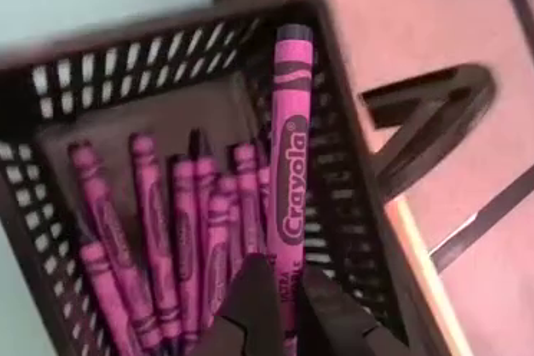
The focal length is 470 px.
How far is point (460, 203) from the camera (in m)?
1.294
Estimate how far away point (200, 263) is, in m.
0.185
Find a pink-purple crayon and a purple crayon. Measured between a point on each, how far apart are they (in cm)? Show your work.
Pink-purple crayon: pixel (148, 180), depth ≈ 17.5 cm
Purple crayon: pixel (289, 175), depth ≈ 9.6 cm
Gap across the image ≈ 4.6 cm
Depth gap = 17.5 - 9.6 = 7.9 cm
Straight-line distance = √(gap across the image² + depth gap²) = √(4.6² + 7.9²) = 9.1 cm
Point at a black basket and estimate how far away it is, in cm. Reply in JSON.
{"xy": [168, 75], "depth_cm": 16.2}
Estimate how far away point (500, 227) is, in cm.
133.6
